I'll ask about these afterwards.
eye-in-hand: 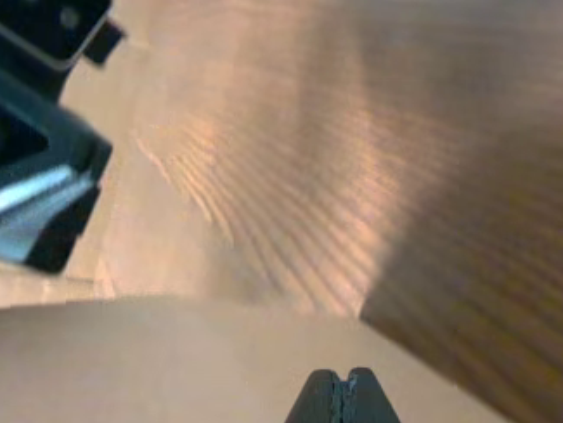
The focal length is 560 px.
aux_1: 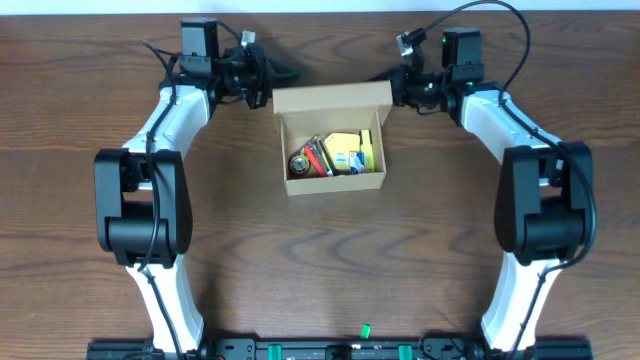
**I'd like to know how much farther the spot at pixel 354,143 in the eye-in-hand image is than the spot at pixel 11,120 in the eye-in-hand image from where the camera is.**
4.5 in

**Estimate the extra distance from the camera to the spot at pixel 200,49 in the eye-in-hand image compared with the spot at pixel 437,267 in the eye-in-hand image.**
15.3 in

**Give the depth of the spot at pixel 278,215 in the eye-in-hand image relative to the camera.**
15.6 in

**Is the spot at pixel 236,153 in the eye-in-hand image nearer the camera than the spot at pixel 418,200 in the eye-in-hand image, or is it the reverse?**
the spot at pixel 418,200 in the eye-in-hand image

